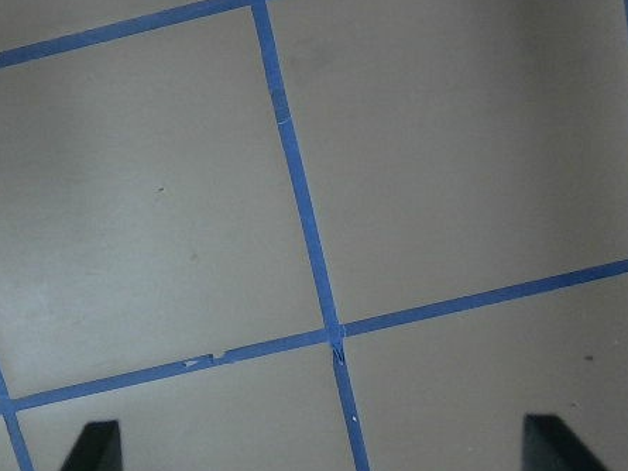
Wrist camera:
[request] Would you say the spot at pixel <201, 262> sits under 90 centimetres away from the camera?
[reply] yes
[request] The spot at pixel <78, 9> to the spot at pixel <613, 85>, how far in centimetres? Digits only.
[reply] 35.9
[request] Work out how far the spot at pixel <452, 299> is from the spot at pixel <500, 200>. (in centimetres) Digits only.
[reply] 7.8
